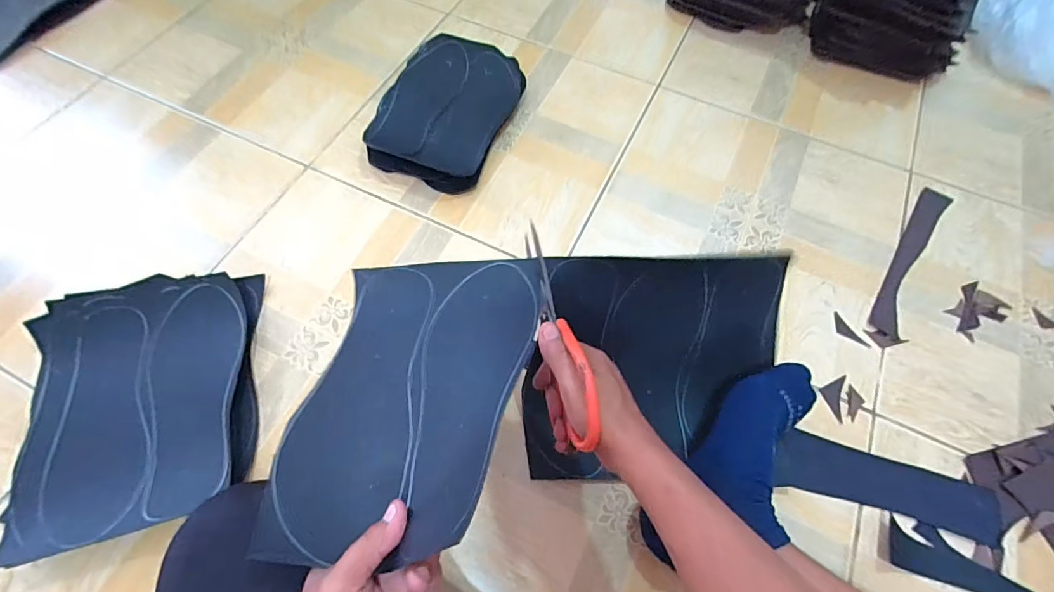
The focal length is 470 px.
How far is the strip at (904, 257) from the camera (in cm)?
63.3
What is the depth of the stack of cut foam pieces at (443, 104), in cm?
70.0
